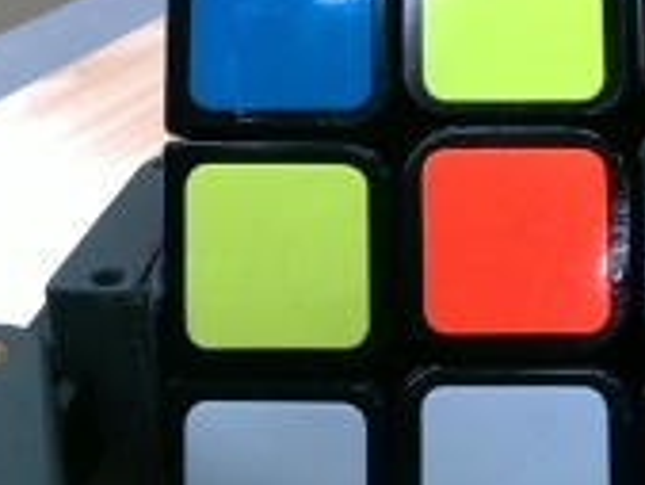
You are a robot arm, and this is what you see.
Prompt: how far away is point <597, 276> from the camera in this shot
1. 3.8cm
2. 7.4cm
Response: 2

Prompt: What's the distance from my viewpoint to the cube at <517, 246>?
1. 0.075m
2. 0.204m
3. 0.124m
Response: 1

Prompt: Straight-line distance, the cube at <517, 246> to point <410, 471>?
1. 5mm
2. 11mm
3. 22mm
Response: 3

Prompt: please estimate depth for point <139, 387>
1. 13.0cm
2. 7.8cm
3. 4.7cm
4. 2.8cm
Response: 2

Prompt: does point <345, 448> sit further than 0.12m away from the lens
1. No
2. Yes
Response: 1

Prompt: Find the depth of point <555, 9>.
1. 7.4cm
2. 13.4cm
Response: 1

